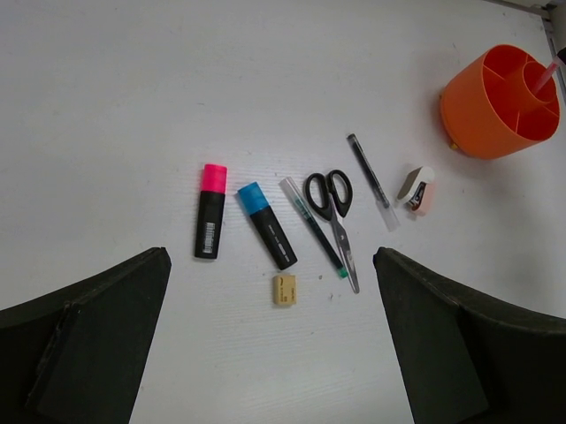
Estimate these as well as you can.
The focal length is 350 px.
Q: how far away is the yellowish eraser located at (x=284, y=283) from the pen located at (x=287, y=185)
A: Straight-line distance, the pen located at (x=287, y=185) to the yellowish eraser located at (x=284, y=283): 12 centimeters.
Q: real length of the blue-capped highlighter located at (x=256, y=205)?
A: The span of the blue-capped highlighter located at (x=256, y=205) along its longest direction is 10 centimeters.
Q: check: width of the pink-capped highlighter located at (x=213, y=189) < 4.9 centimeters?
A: yes
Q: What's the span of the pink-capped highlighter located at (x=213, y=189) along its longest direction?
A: The longest visible dimension of the pink-capped highlighter located at (x=213, y=189) is 10 centimeters.
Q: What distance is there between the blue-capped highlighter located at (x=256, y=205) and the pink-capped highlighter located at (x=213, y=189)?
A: The estimated distance from the pink-capped highlighter located at (x=213, y=189) to the blue-capped highlighter located at (x=256, y=205) is 5 centimeters.
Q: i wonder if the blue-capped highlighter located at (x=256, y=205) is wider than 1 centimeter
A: yes
